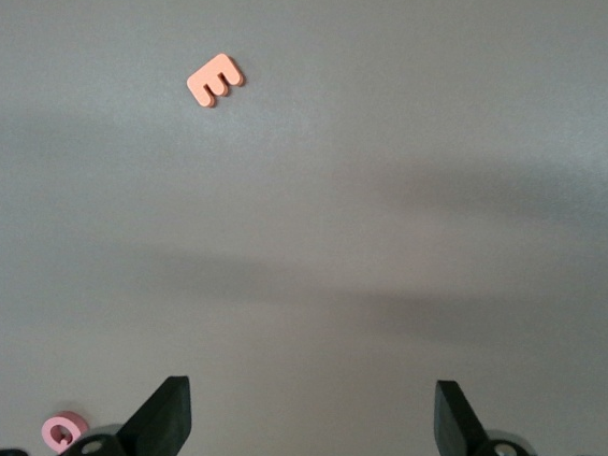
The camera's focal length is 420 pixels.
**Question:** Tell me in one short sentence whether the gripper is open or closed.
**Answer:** The gripper is open.

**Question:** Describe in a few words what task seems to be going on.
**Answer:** Picking up or arranging toy letters

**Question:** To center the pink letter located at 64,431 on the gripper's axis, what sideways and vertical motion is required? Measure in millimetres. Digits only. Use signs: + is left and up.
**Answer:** (+211, -104)

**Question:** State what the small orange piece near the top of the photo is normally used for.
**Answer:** Learning letters and spelling

